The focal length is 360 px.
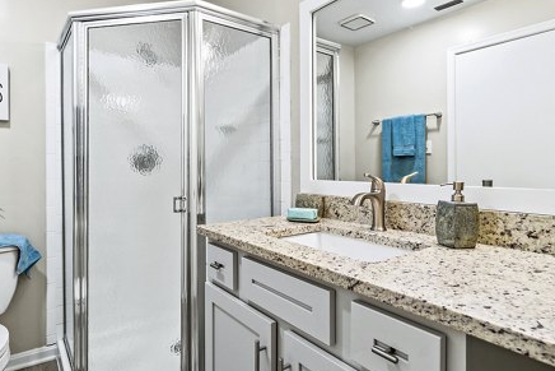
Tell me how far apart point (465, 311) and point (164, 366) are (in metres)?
1.58

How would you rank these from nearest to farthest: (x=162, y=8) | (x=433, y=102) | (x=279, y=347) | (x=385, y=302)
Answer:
(x=385, y=302) < (x=279, y=347) < (x=433, y=102) < (x=162, y=8)

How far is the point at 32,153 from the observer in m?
1.99

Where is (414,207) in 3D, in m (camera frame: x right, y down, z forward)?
(0.48, 0.07, 1.30)

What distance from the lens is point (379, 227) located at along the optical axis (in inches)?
52.6

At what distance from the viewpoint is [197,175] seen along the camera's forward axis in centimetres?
163

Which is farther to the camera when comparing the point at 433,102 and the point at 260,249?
the point at 433,102

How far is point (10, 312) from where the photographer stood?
6.45ft

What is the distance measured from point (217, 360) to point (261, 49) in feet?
4.83

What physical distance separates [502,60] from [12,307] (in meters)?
2.59

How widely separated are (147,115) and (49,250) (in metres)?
1.09

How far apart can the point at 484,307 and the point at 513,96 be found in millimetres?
715

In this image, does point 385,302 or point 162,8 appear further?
point 162,8

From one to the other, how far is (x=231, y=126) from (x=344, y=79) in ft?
1.96

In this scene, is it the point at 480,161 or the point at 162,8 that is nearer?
the point at 480,161

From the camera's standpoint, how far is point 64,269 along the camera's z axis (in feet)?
6.85

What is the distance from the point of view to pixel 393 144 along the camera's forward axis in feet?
4.54

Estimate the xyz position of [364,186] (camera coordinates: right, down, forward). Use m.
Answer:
(0.35, 0.00, 1.49)

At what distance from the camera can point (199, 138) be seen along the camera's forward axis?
5.34ft

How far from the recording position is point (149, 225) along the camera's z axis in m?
1.84

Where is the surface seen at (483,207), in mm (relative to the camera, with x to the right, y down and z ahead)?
(624, 64, 1134)

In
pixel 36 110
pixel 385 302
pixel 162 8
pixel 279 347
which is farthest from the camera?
pixel 36 110

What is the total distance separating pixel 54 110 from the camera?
204cm
